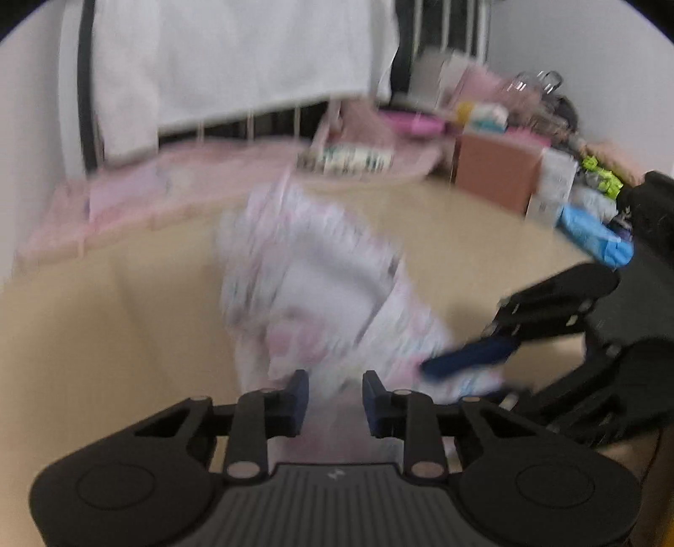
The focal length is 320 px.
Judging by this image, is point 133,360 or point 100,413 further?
point 133,360

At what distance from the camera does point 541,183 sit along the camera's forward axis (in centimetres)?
44.7

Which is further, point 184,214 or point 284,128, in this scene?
point 284,128

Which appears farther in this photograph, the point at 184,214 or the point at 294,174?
the point at 294,174

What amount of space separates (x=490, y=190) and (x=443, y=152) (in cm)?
17.9

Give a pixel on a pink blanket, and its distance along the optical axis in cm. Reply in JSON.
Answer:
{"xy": [190, 177], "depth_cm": 45.8}

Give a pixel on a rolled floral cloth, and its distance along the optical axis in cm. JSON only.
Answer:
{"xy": [346, 158], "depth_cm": 52.9}

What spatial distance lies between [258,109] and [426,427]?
0.750m

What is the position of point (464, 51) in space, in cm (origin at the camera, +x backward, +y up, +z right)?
(-78.7, 92.9, 46.5)

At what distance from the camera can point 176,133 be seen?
584mm

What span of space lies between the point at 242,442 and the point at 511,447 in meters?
0.065

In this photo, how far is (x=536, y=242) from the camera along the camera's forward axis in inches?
15.85

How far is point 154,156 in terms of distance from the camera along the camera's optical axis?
0.537 m

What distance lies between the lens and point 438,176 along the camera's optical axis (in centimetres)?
67.0

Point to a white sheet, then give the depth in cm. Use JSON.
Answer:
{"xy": [232, 55], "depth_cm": 50.2}

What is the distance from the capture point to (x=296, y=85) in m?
0.588

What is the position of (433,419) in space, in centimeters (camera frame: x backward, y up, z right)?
(-8.5, -3.4, 2.8)

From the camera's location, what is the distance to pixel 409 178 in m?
0.606

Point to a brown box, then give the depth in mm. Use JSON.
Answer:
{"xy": [497, 173], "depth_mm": 511}

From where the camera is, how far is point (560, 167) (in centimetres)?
41.4

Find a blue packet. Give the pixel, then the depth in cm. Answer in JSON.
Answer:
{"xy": [594, 240], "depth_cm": 38.1}

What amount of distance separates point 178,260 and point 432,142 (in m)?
0.641
